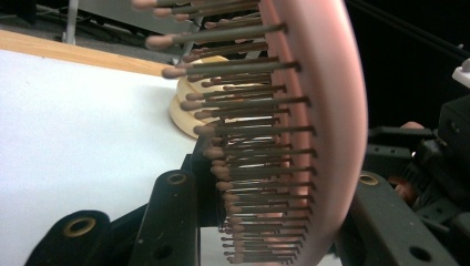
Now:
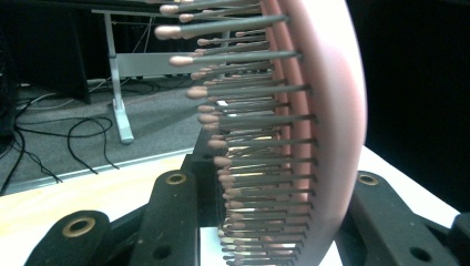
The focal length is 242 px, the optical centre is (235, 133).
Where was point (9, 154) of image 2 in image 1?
out of view
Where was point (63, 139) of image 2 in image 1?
out of view
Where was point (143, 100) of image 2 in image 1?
[99, 45]
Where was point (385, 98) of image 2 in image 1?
hidden
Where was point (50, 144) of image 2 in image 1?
out of view
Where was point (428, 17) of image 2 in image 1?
[379, 37]
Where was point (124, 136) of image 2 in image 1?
hidden
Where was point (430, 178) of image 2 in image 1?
hidden
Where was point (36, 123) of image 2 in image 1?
out of view
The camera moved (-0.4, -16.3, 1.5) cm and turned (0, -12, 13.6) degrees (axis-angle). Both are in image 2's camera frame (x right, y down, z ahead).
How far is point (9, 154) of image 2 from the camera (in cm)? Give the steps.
In image 1: out of view, so can't triangulate
Depth by eye: about 119.7 cm
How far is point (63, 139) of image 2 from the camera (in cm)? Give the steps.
In image 1: out of view, so can't triangulate
Depth by eye: about 134.6 cm
